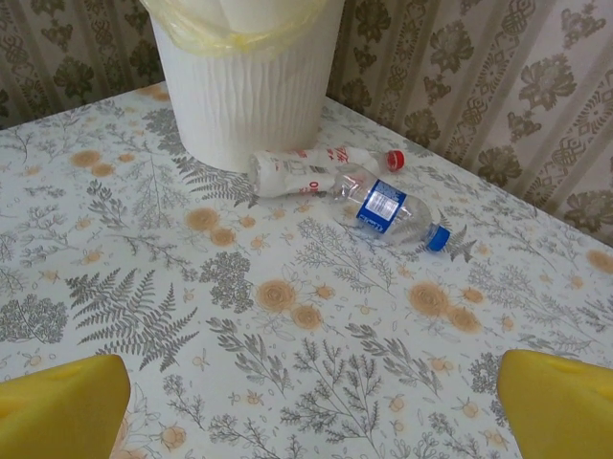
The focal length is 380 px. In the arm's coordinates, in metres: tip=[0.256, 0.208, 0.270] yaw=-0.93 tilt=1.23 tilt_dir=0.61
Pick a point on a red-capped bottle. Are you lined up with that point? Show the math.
Red-capped bottle: at (306, 171)
Going straight down, the gripper lands: below the picture
Offset right in the picture ≈ 0.018 m
Offset up in the picture ≈ 0.377 m
Picture right, in the arm's axes = (cos(yaw), sin(yaw)) = (cos(-0.93), sin(-0.93)) = (0.598, -0.802)
Picture up, in the arm's axes = (-sin(yaw), cos(yaw)) = (0.802, 0.598)
Move = offset right × picture right + offset up × picture up = 0.018 × (0.598, -0.802) + 0.377 × (0.802, 0.598) = (0.313, 0.211) m
Target = tip + move = (0.256, 0.208) + (0.313, 0.211) = (0.569, 0.419) m
Length of the move = √(0.313² + 0.211²) = 0.377 m
Lined up (within 0.02 m)? 0.377 ≥ 0.02, so no
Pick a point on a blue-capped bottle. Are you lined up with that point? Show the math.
Blue-capped bottle: at (388, 211)
Going straight down, the gripper lands: below the picture
Offset right in the picture ≈ 0.115 m
Offset up in the picture ≈ 0.293 m
Picture right, in the arm's axes = (cos(yaw), sin(yaw)) = (cos(-0.93), sin(-0.93)) = (0.598, -0.802)
Picture up, in the arm's axes = (-sin(yaw), cos(yaw)) = (0.802, 0.598)
Move = offset right × picture right + offset up × picture up = 0.115 × (0.598, -0.802) + 0.293 × (0.802, 0.598) = (0.304, 0.083) m
Target = tip + move = (0.256, 0.208) + (0.304, 0.083) = (0.560, 0.291) m
Length of the move = √(0.304² + 0.083²) = 0.315 m
Lined up (within 0.02 m)? 0.315 ≥ 0.02, so no
